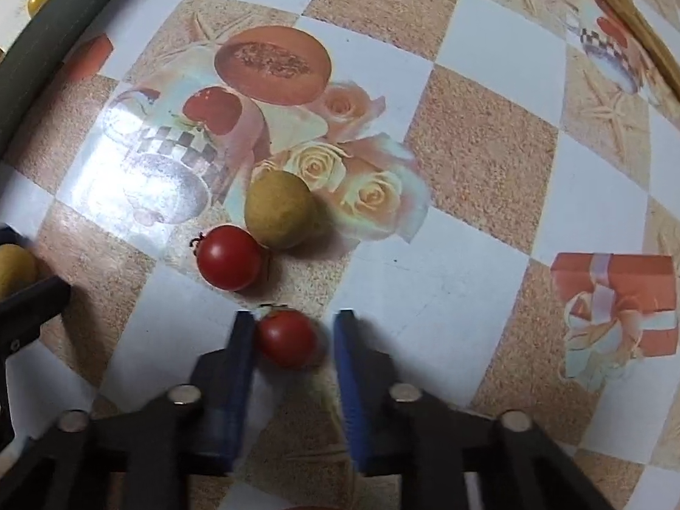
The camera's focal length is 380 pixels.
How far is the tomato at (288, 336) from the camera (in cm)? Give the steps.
Real span ≈ 2.0 cm
Edges: (288, 308), (288, 369)
Apparent span = 369 - 308 = 61 px
Distance from the camera = focal length × real span / apparent span = 380 × 2.0 / 61 = 12.5 cm
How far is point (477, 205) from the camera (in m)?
0.131
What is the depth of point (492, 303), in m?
0.123
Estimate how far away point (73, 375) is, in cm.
13.1
